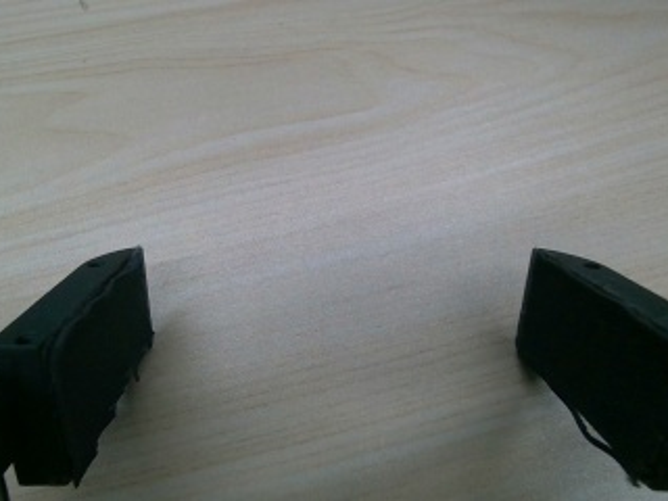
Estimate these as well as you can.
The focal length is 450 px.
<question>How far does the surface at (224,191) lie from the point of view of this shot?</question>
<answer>0.119m.</answer>
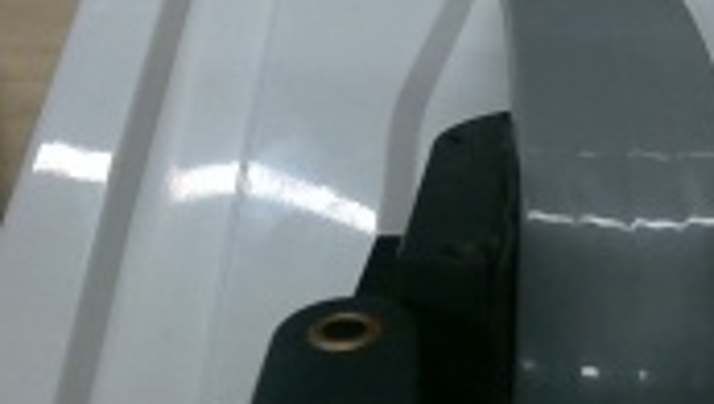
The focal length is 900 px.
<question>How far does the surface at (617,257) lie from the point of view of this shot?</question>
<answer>0.083m.</answer>
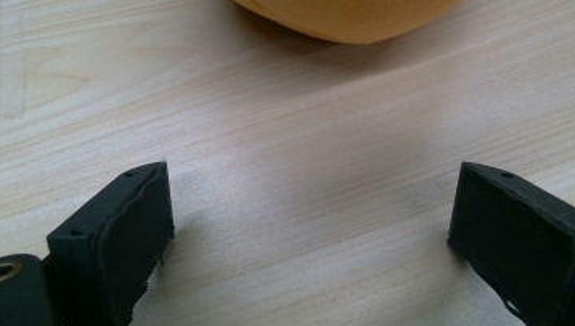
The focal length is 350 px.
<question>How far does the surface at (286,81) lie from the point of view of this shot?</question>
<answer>0.131m.</answer>
